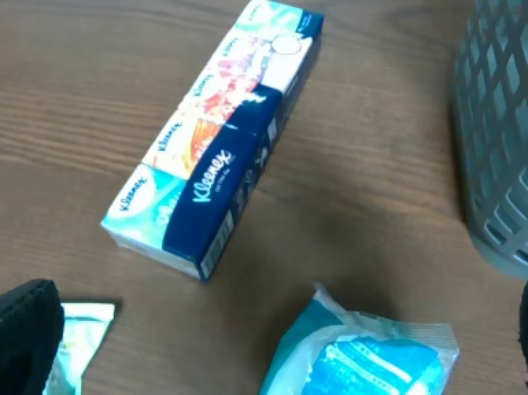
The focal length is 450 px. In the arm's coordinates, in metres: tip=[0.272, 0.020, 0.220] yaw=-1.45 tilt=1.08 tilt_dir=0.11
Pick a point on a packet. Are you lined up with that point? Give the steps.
Packet: pixel (349, 353)
Going straight down, the gripper lands: below the picture
Error right in the picture ≈ 0.047 m
Error up in the picture ≈ 0.023 m
Picture right, in the arm's axes = (cos(yaw), sin(yaw)) = (cos(-1.45), sin(-1.45)) = (0.121, -0.993)
Picture up, in the arm's axes = (-sin(yaw), cos(yaw)) = (0.993, 0.121)
Move = error right × picture right + error up × picture up = 0.047 × (0.121, -0.993) + 0.023 × (0.993, 0.121) = (0.029, -0.044) m
Goal = tip + move = (0.272, 0.020) + (0.029, -0.044) = (0.301, -0.024) m
Distance to move = √(0.029² + (-0.044)²) = 0.053 m
Lined up (within 0.02 m)? 0.053 ≥ 0.02, so no
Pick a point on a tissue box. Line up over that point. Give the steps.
Tissue box: pixel (176, 210)
Going straight down, the gripper lands: below the picture
Error right in the picture ≈ -0.060 m
Error up in the picture ≈ 0.115 m
Picture right, in the arm's axes = (cos(yaw), sin(yaw)) = (cos(-1.45), sin(-1.45)) = (0.121, -0.993)
Picture up, in the arm's axes = (-sin(yaw), cos(yaw)) = (0.993, 0.121)
Move = error right × picture right + error up × picture up = -0.060 × (0.121, -0.993) + 0.115 × (0.993, 0.121) = (0.107, 0.073) m
Goal = tip + move = (0.272, 0.020) + (0.107, 0.073) = (0.379, 0.093) m
Distance to move = √(0.107² + 0.073²) = 0.130 m
Lined up before the move (within 0.02 m)? 0.130 ≥ 0.02, so no
